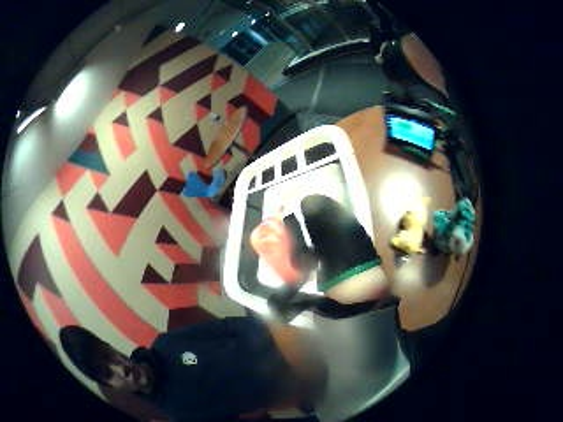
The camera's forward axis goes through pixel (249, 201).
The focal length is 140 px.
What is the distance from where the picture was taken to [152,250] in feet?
3.827

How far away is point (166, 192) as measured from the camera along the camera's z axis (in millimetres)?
1779

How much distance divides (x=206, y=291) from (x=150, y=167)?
1.811 meters

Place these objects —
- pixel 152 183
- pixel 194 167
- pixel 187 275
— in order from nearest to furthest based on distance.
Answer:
pixel 187 275 < pixel 152 183 < pixel 194 167

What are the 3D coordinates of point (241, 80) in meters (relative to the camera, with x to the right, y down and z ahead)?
(-0.140, -2.163, 1.889)

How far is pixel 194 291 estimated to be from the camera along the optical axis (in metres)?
1.134

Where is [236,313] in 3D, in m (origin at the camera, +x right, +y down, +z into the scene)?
(-0.137, 1.170, 1.158)

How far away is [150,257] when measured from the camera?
1.098 m

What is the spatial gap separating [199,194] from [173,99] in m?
1.655

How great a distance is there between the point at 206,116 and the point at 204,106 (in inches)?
7.50

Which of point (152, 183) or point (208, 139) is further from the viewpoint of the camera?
point (208, 139)

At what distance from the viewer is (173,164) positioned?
1.972 meters

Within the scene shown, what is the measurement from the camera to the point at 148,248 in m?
1.152

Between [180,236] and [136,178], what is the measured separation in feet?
3.287

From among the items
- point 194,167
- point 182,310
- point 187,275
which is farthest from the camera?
point 194,167

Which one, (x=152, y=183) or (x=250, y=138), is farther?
(x=250, y=138)

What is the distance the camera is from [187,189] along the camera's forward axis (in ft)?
5.519

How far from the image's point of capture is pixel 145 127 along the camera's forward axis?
160.0 centimetres

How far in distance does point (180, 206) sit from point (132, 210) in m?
0.675

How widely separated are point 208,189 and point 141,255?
4.001 feet

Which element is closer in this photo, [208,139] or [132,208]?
[132,208]

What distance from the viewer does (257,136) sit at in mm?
2608

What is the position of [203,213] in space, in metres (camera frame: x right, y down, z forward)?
(-0.746, 0.189, 2.119)
